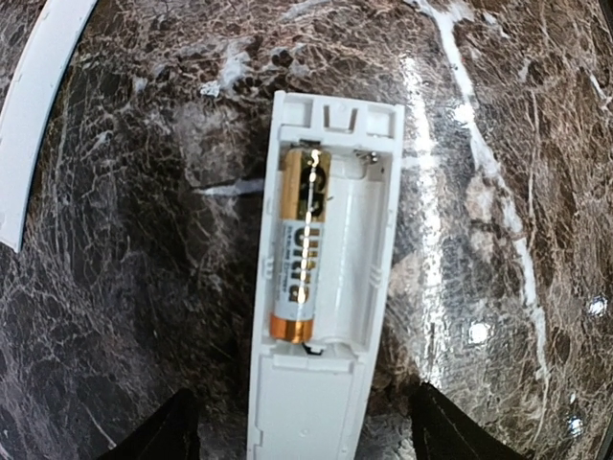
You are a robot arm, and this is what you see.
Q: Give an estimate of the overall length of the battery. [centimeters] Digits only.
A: 4.2
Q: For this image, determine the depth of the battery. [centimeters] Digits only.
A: 6.9
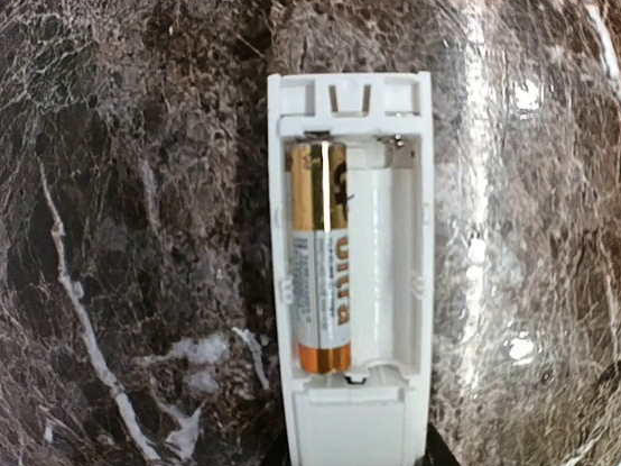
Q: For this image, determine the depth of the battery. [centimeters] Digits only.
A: 6.4
